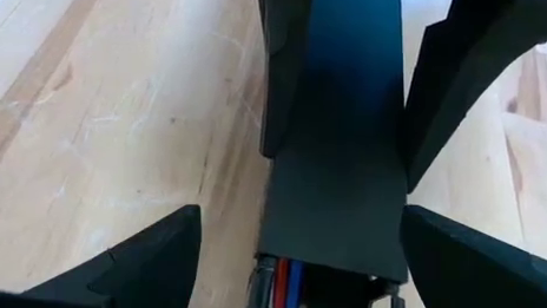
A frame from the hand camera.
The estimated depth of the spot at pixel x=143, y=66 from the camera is 20.2 cm.
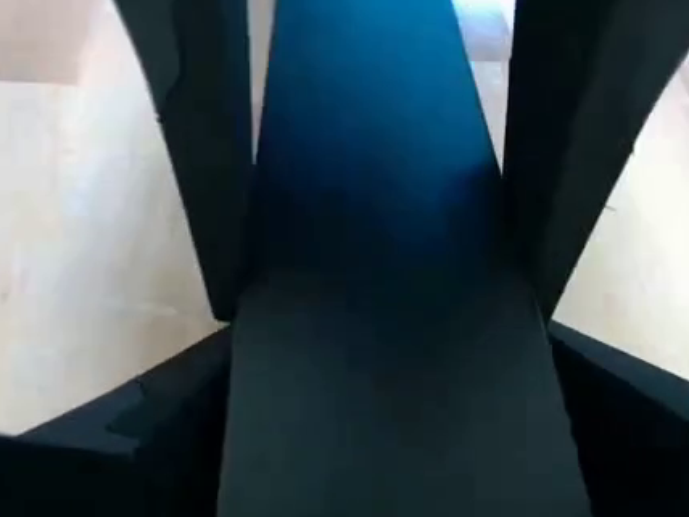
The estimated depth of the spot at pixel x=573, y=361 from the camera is 8.5 cm.
